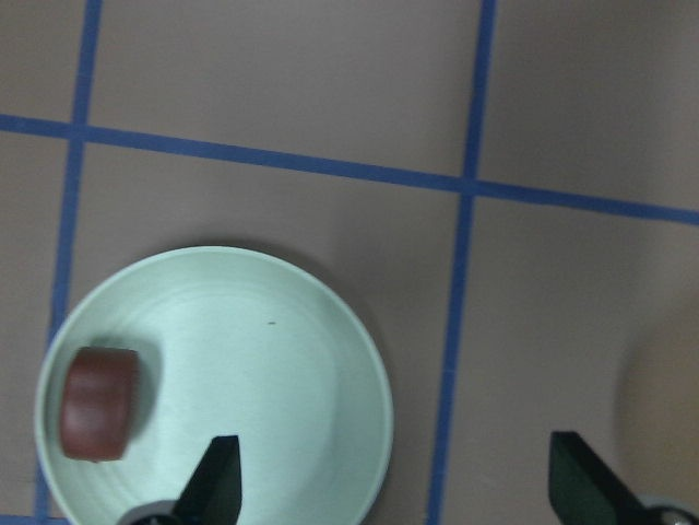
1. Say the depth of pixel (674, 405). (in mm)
332
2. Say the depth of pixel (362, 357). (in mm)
300
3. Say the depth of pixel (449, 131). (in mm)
320
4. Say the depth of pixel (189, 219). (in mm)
311
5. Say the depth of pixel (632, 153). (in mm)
328
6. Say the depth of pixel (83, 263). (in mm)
307
